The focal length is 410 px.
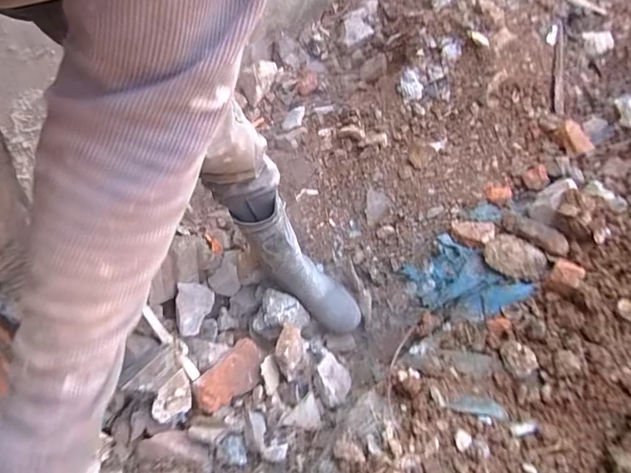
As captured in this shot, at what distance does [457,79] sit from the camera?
103.1 centimetres

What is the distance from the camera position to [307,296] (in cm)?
92.4

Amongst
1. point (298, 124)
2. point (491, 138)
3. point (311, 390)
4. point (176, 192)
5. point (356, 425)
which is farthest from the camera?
point (298, 124)

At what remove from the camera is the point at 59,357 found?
269mm

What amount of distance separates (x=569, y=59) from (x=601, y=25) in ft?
0.520

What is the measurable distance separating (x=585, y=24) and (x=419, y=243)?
76.3 centimetres

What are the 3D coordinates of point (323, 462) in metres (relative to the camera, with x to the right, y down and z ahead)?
(0.013, 0.369, 0.667)

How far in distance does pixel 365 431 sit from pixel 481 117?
76.2 cm

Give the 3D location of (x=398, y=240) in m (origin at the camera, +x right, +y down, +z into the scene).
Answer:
(0.190, 0.009, 0.937)

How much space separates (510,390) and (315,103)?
0.903 metres

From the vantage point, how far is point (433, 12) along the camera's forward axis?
43.87 inches

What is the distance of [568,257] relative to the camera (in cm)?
76.1

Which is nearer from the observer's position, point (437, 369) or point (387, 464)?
point (387, 464)

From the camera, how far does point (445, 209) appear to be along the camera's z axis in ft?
3.041

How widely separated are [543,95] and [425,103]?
0.275 meters

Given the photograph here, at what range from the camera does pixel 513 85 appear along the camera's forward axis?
3.266 ft

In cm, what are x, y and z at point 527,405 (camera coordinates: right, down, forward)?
(33.8, 27.0, 64.9)

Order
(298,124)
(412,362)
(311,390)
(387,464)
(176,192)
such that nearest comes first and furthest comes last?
(176,192) → (387,464) → (412,362) → (311,390) → (298,124)

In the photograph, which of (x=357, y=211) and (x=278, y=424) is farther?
(x=357, y=211)

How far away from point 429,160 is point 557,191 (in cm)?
28.0

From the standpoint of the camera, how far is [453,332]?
0.766 m

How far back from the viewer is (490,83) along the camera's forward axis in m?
1.005

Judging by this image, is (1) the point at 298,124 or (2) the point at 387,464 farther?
(1) the point at 298,124
